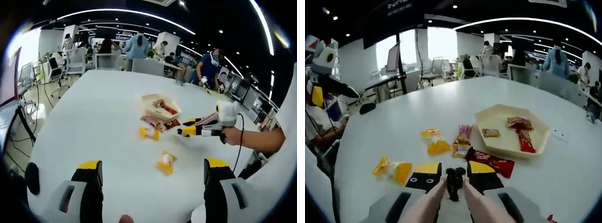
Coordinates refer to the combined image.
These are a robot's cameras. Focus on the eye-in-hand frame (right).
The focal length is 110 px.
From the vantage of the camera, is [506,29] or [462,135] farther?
[506,29]

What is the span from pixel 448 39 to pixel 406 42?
2113 mm

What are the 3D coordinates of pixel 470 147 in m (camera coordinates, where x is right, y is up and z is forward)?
(0.035, -0.073, 0.209)

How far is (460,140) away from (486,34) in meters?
6.713

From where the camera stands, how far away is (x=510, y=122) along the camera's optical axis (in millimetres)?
258

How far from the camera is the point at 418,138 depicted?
0.249m

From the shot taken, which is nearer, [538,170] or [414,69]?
[538,170]

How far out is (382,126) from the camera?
0.297m

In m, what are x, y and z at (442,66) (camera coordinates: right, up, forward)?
(-0.297, 1.187, 2.653)

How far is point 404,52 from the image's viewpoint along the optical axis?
374.0 cm

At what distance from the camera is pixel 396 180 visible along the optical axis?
14.3 centimetres

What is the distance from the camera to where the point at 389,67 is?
734 millimetres

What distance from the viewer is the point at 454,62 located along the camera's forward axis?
4.294 metres

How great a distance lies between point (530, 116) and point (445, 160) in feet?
0.908

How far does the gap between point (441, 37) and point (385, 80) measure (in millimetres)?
5130

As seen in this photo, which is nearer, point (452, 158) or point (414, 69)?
point (452, 158)

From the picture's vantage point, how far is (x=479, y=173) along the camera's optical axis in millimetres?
79
